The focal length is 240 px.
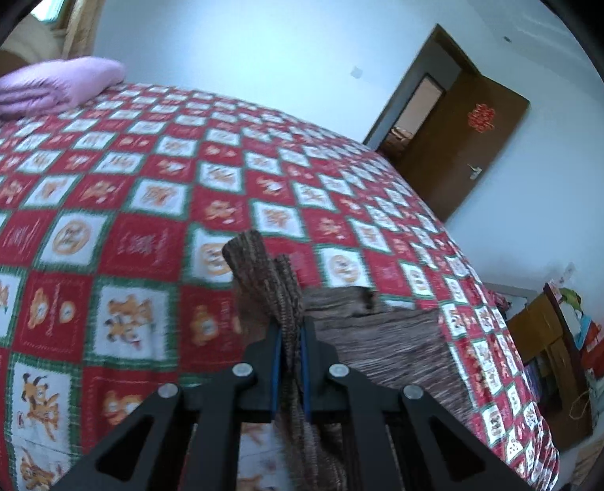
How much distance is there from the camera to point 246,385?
0.218 feet

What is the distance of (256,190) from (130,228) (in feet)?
0.781

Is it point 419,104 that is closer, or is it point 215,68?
point 215,68

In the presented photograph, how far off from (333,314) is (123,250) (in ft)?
0.840

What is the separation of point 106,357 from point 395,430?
217 millimetres

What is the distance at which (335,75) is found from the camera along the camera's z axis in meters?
1.647

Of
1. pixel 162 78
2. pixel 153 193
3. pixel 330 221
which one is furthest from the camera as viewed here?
pixel 162 78

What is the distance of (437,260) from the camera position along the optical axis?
0.586 m

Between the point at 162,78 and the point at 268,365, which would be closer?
the point at 268,365

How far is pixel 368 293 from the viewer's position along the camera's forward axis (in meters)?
0.327

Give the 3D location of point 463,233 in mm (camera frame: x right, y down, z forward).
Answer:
(1623, -152, 2030)

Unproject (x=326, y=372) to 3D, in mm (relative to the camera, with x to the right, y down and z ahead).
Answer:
(9, 42, 72)

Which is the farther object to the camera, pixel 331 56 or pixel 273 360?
pixel 331 56

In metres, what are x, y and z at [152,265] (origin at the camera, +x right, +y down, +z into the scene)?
(-0.161, 0.020, 0.224)

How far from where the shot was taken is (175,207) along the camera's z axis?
0.297 meters

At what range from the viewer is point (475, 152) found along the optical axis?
1841 mm

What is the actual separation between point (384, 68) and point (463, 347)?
2.243 meters

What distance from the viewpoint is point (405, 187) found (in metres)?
0.930

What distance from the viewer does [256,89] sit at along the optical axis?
1.583 meters

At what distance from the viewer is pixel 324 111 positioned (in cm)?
188.0

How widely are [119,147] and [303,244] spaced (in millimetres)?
399

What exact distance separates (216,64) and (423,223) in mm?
1727

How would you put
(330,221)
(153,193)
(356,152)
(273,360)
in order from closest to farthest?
(273,360) < (153,193) < (330,221) < (356,152)
